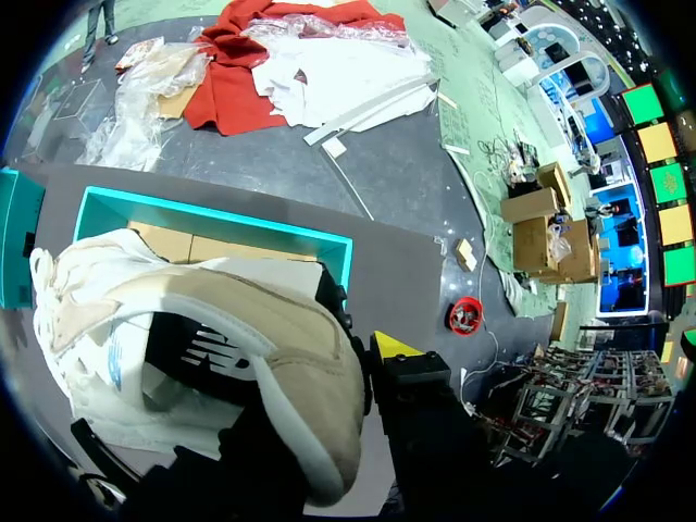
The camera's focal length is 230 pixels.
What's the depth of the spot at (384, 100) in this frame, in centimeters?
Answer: Depth: 142.0 cm.
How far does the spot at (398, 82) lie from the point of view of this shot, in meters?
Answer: Depth: 1.484 m.
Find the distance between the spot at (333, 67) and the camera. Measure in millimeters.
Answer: Roughly 1222 mm from the viewpoint.
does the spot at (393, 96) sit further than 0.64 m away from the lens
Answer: yes
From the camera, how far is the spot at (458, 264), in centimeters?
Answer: 153.6 cm, roughly.
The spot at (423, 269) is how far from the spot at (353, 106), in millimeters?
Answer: That's roughly 1322 mm.
